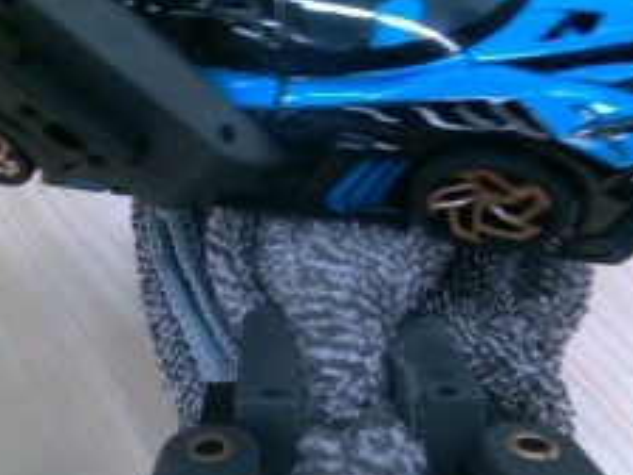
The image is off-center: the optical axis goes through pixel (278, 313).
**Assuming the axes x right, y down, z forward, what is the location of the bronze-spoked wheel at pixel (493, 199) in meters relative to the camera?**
(0.030, -0.016, 0.087)

